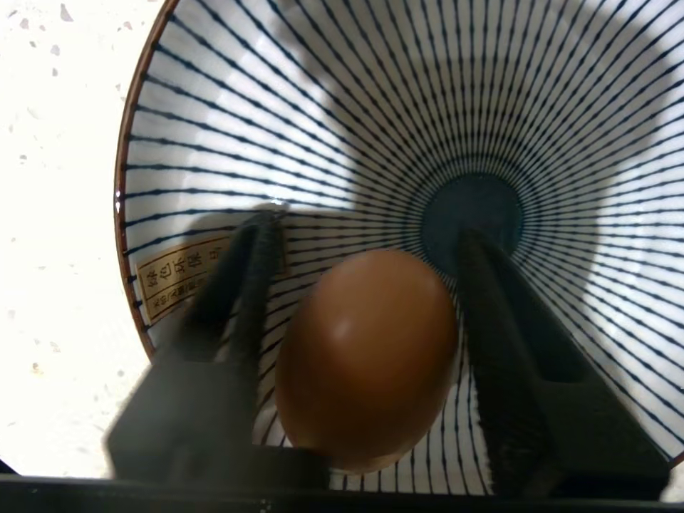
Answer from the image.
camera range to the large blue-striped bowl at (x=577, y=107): 5 inches
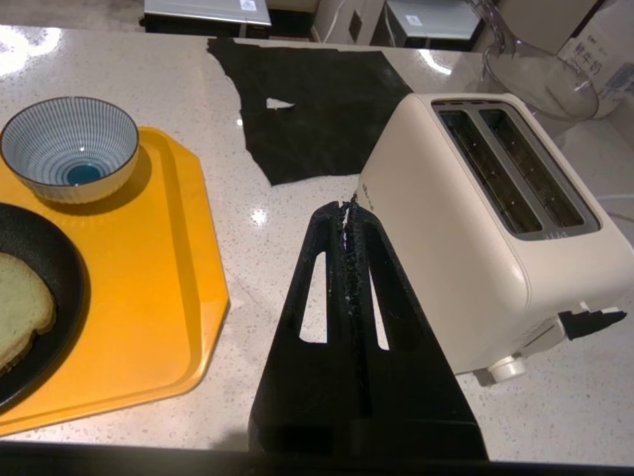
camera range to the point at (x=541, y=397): 17 inches
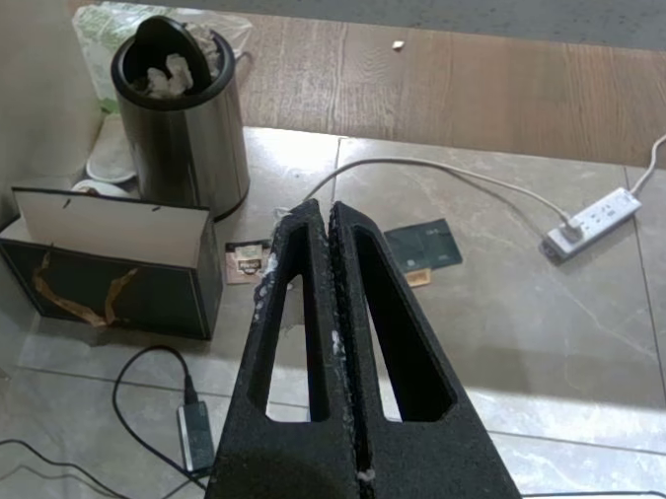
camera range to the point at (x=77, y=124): 47 inches
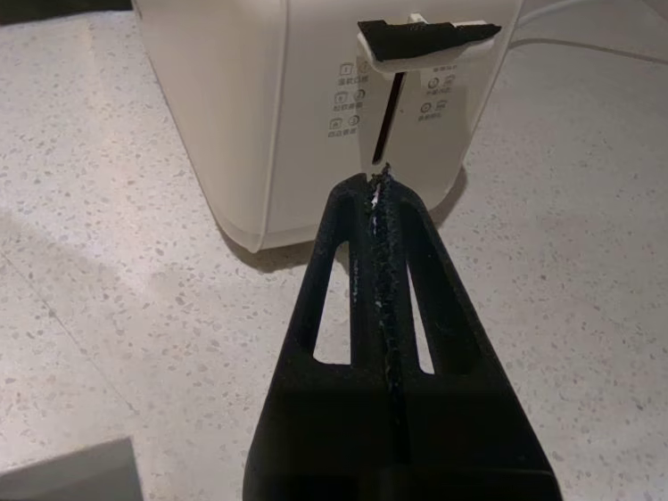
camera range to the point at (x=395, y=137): 10 inches
